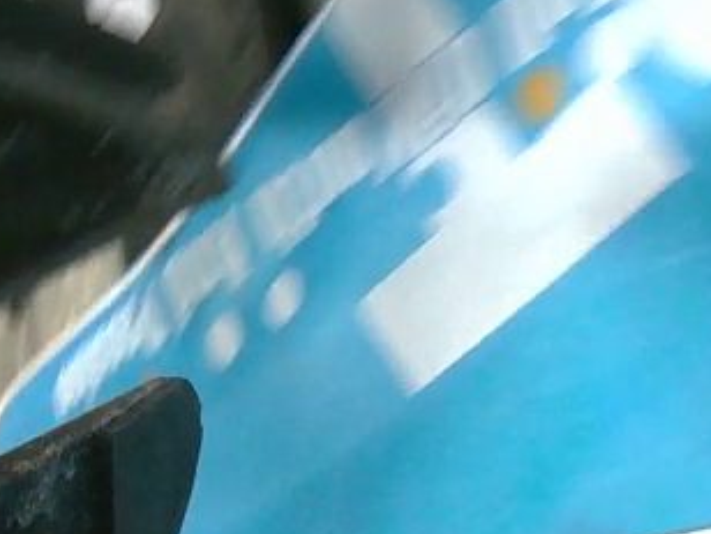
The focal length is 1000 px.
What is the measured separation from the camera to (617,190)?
0.610 ft

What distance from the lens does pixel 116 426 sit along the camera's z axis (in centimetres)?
12.6

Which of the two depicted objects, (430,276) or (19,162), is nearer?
(19,162)

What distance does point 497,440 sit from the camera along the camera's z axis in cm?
20.6

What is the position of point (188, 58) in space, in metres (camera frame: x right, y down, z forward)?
(-0.053, -0.067, 0.339)

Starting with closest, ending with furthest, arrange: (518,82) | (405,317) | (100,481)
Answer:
(100,481) < (518,82) < (405,317)

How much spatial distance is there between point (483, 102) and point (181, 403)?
9.3 centimetres

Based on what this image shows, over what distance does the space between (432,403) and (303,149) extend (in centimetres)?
7.0

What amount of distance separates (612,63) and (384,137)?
0.195 feet

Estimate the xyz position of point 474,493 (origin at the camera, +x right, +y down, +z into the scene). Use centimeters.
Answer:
(2.5, 4.8, 21.0)

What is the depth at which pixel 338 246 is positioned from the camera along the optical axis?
23.7 cm

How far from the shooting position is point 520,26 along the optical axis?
200 mm

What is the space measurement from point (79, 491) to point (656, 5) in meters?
0.13

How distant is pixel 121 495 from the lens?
126 mm

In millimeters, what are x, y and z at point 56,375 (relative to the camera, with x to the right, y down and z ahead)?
(-91, 34, 330)

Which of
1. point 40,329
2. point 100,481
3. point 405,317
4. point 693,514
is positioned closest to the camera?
point 100,481

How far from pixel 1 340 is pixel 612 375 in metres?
0.40

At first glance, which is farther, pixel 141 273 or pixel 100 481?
pixel 141 273

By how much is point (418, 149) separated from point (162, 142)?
54 millimetres

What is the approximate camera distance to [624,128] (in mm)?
185

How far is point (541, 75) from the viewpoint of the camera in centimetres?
19.7

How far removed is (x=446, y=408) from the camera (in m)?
0.22

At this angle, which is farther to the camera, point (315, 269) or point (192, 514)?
point (192, 514)
